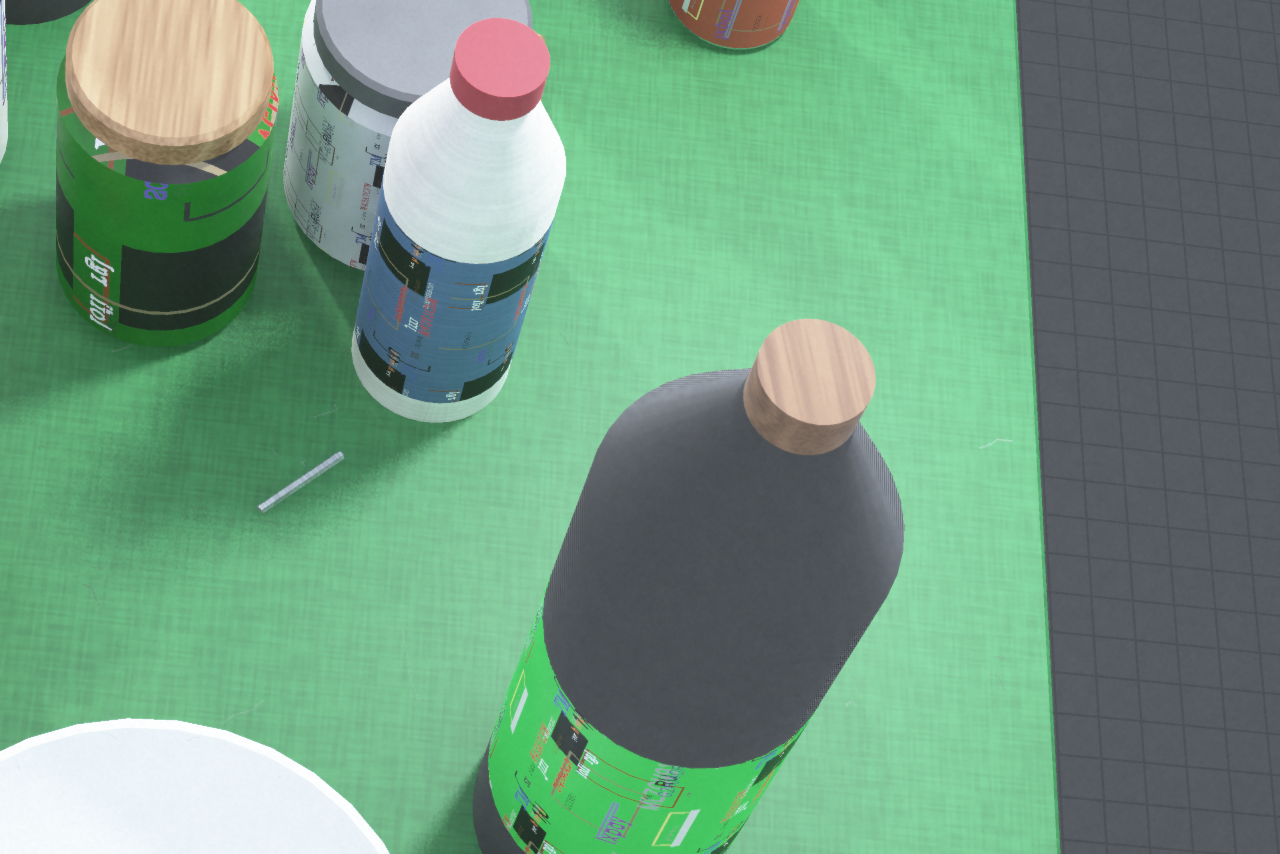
Tell me the distance from the viewpoint to the jar at pixel (163, 165). Somewhere near 901 millimetres.
Can you tell me whether the spot at (861, 43) or the bottle at pixel (696, 607) is closer to the camera? The nearer one is the bottle at pixel (696, 607).
What's the z-distance of the spot at (387, 817) from the camera? It's about 935 millimetres away.
what is distance of the spot at (392, 6) to the camera The camera is 951 millimetres from the spot at (392, 6).
What's the z-distance of the spot at (36, 762) from the camera? That's 873 millimetres.
